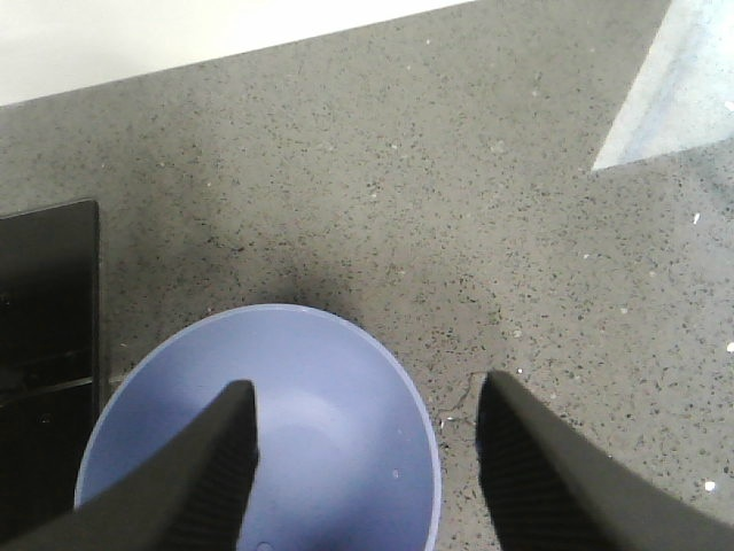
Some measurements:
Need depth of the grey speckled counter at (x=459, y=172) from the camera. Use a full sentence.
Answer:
The photo places the grey speckled counter at (x=459, y=172) at a depth of 379 millimeters.
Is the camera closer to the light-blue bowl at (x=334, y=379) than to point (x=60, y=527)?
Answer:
No
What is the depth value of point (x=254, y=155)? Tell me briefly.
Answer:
In camera coordinates, point (x=254, y=155) has a depth of 398 millimeters.
